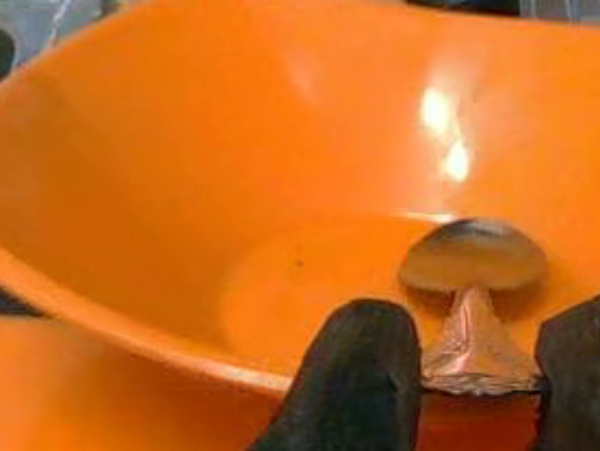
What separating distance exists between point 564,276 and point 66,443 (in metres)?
0.13

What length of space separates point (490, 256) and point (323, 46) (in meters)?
0.09

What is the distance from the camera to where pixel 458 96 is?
0.875ft

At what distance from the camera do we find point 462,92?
0.874 feet

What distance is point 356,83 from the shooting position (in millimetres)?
271

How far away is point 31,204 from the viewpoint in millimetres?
193

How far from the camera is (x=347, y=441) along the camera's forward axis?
0.233ft

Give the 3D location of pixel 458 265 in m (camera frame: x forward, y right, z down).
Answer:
(0.232, 0.043, 0.011)

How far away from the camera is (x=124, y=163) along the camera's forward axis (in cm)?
23.2

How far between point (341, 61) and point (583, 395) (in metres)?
0.20

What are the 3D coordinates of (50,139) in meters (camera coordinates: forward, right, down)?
(0.213, -0.058, -0.020)

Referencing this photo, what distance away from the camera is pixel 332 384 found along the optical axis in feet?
0.26

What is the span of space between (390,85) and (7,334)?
0.13 m

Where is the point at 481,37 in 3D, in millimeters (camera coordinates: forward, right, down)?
(265, 56, -58)

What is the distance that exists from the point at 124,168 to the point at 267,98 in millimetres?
55

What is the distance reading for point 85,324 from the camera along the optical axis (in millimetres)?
142

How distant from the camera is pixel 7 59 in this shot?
1.347 ft
